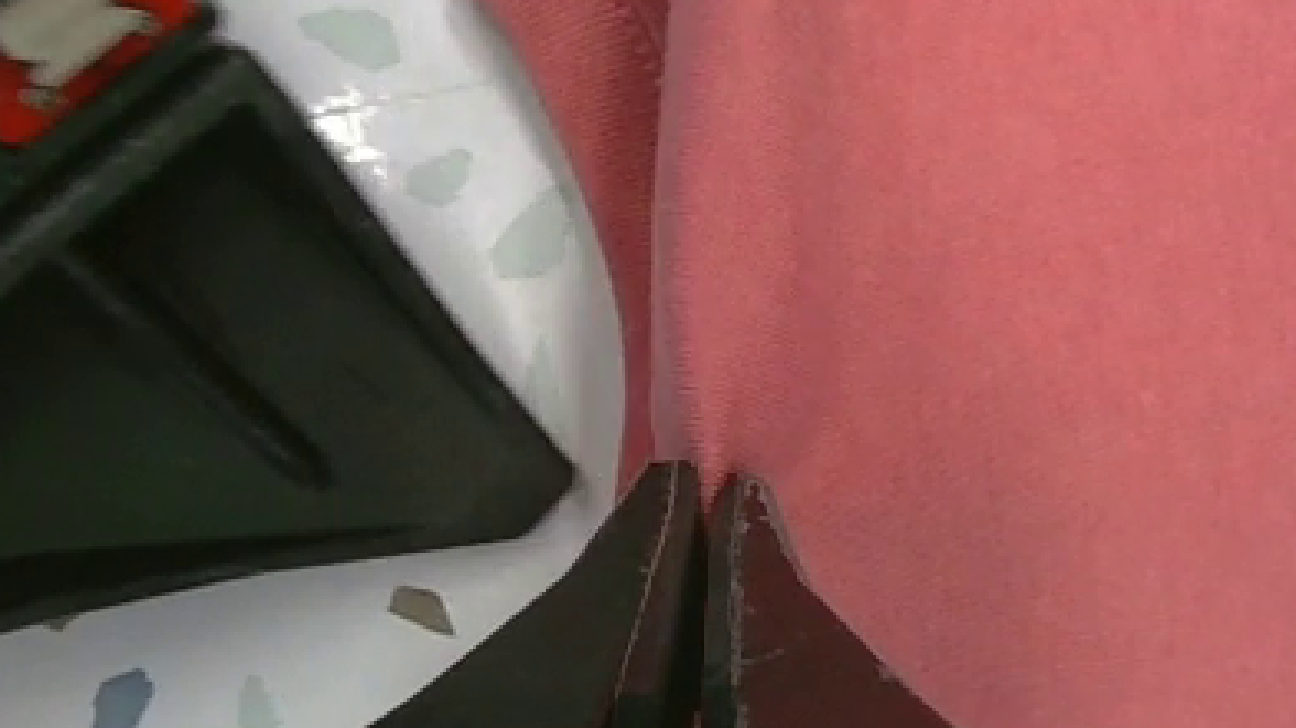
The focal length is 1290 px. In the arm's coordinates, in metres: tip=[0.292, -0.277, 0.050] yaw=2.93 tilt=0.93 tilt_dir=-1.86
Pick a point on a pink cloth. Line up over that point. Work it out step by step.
Pink cloth: pixel (1195, 134)
Going straight down, the gripper lands at: (695, 484)
Offset right in the picture ≈ 0.073 m
Offset up in the picture ≈ 0.050 m
Picture right, in the arm's axes = (cos(yaw), sin(yaw)) = (cos(2.93), sin(2.93)) = (-0.978, 0.210)
Picture up, in the arm's axes = (-sin(yaw), cos(yaw)) = (-0.210, -0.978)
Move = offset right * picture right + offset up * picture up = 0.073 * (-0.978, 0.210) + 0.050 * (-0.210, -0.978) = (-0.082, -0.034) m
Target = tip + move = (0.292, -0.277) + (-0.082, -0.034) = (0.210, -0.311) m
Length of the move = sqrt((-0.082)^2 + (-0.034)^2) = 0.089 m
Lined up to begin with (within 0.02 m)? 0.089 >= 0.02, so no
